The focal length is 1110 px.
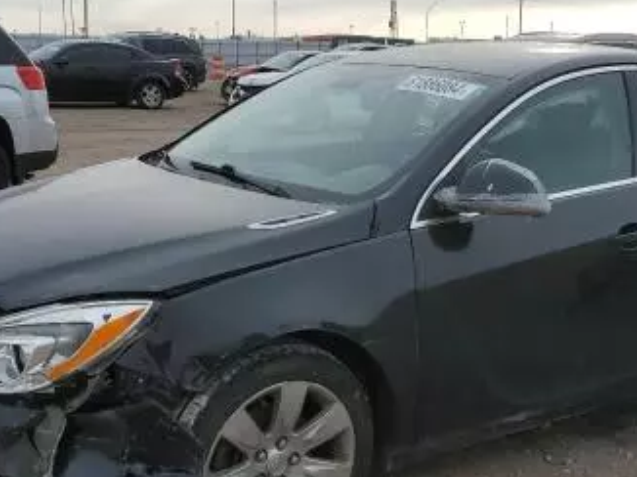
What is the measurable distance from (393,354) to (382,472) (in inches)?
16.6

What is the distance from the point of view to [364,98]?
430 cm

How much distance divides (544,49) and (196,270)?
1.98 metres

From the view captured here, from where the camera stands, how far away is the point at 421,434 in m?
3.63

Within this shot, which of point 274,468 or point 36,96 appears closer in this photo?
point 274,468

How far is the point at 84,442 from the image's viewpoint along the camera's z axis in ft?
9.61

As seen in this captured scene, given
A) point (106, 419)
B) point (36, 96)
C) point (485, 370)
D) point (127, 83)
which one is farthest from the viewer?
point (127, 83)

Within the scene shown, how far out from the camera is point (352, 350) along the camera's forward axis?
3409mm

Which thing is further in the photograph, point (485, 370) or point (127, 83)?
point (127, 83)

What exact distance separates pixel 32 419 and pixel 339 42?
30.8m

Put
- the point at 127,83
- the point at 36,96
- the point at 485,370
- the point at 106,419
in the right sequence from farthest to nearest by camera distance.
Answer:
the point at 127,83, the point at 36,96, the point at 485,370, the point at 106,419

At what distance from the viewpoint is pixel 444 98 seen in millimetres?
4026

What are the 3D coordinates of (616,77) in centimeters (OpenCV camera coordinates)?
(114, -61, 430)

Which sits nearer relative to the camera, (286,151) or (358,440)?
(358,440)

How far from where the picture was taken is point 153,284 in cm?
309

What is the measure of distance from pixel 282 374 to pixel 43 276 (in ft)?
2.39

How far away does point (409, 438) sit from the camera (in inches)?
142

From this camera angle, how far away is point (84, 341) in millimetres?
2957

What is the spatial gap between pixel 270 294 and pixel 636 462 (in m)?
1.91

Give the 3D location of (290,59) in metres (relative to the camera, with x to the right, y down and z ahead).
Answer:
(-0.64, -4.02, 25.32)

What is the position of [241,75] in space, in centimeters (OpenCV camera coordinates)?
(-174, -366, 2529)

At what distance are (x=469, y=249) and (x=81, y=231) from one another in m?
1.25

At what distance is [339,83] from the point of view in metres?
4.54
